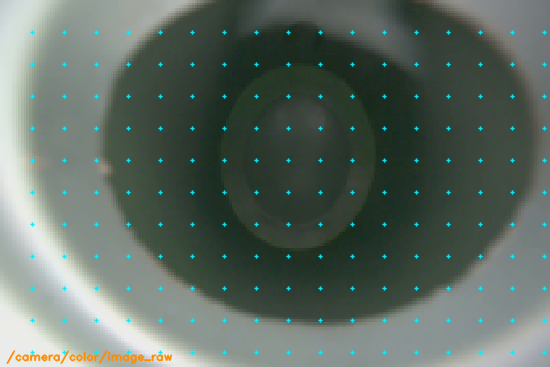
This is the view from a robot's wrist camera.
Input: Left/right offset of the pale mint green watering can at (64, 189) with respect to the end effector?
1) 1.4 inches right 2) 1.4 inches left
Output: 2
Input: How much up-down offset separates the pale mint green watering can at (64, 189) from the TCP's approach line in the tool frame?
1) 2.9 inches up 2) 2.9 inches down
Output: 1
